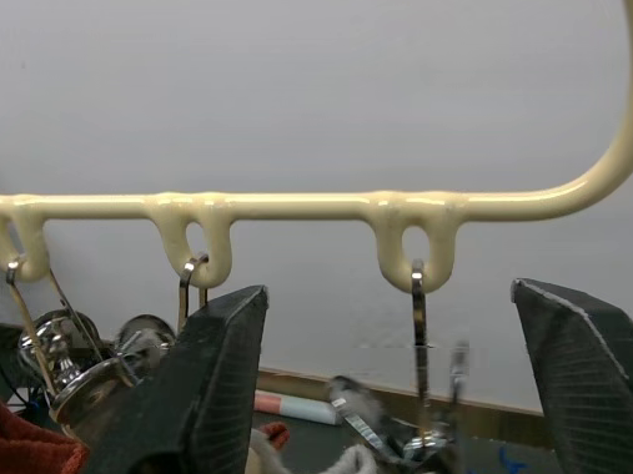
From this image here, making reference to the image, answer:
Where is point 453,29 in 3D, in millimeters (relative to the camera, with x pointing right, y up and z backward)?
(181, 274, -629)

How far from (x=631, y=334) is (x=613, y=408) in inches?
0.53

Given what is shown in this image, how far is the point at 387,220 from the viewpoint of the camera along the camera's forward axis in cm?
12.3

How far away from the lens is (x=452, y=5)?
0.62 meters

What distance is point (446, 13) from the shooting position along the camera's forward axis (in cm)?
62.3

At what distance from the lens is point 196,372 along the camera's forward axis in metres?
0.07

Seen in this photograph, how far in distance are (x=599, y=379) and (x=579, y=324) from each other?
1.0 centimetres

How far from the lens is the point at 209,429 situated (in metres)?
0.06

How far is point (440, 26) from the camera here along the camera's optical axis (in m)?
0.63

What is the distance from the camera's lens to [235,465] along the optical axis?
7.5 centimetres

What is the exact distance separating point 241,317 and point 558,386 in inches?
2.22

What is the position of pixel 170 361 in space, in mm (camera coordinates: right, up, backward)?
(-21, -18, -72)

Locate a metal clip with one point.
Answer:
(415, 473)

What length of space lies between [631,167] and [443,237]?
0.151 feet

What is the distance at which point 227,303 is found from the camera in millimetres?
90
